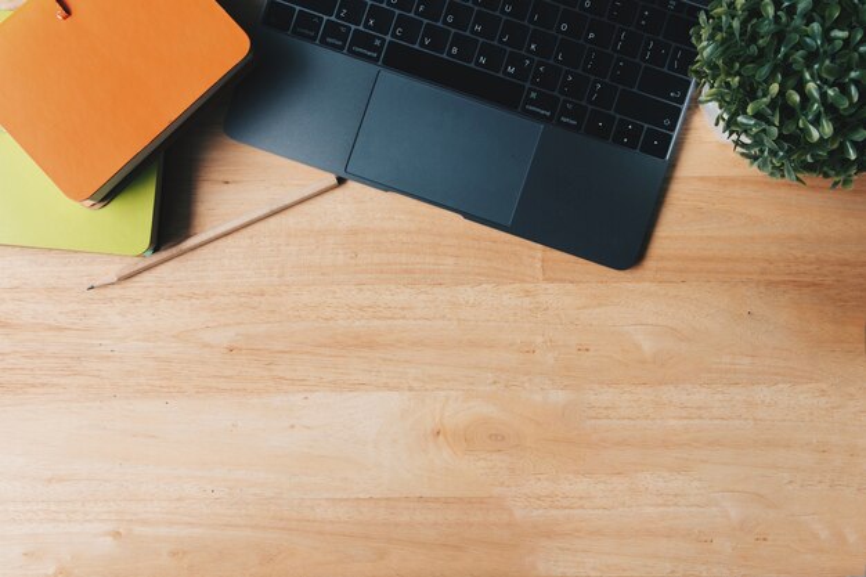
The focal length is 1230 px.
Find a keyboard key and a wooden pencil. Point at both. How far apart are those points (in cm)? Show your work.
Keyboard key: at (453, 75), depth ~ 79.3 cm
Wooden pencil: at (215, 234), depth ~ 79.7 cm
Difference across the image ~ 18.5 cm
Depth difference = 79.7 - 79.3 = 0.4 cm
Distance = sqrt(difference across the image**2 + depth difference**2) = sqrt(18.5**2 + 0.4**2) = 18.5 cm
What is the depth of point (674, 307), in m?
0.796
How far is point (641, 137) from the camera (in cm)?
78.4
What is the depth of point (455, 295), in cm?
79.8
